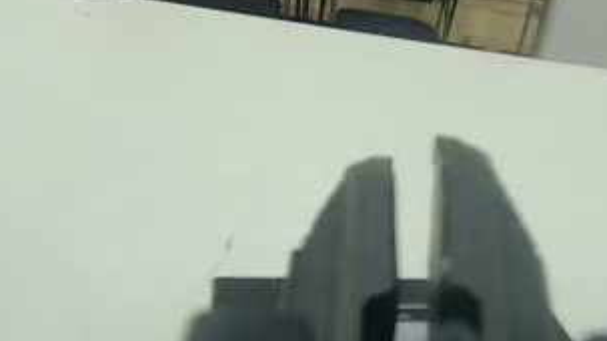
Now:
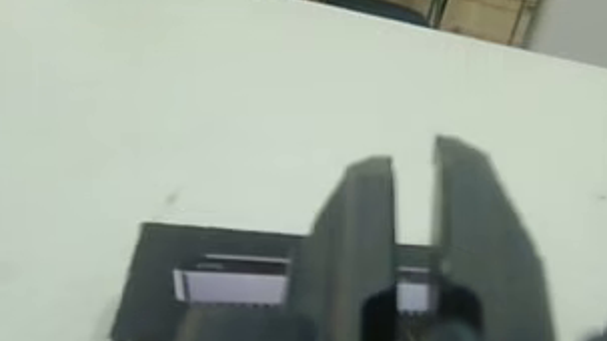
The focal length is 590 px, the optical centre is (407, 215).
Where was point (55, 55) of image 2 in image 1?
[89, 100]
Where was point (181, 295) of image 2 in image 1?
out of view
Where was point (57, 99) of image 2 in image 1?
[96, 145]
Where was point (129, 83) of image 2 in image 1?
[162, 123]
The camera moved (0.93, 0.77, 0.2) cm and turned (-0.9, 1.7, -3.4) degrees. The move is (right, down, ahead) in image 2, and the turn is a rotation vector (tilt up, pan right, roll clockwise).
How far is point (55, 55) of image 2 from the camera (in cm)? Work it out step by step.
Match in image 1: (89, 100)
Lens distortion: small
Corrected for the turn = (89, 100) rotated by (0.9, -1.7, 3.4) degrees = (73, 69)
Parallax in x = 73 − 55 = 18 px
Pixels from centre = 73 − 407 = -334 px
Depth = (focal length × move right − pixels from centre × move ahead) / parallax = (590 × 0.93 − (-334) × 0.2) / 18 = (548.7 − (-66.8)) / 18 = 615.5 / 18 = 34.2 cm
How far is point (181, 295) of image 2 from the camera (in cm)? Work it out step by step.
Match in image 1: out of view, so can't triangulate
Depth by eye ≈ 15.2 cm
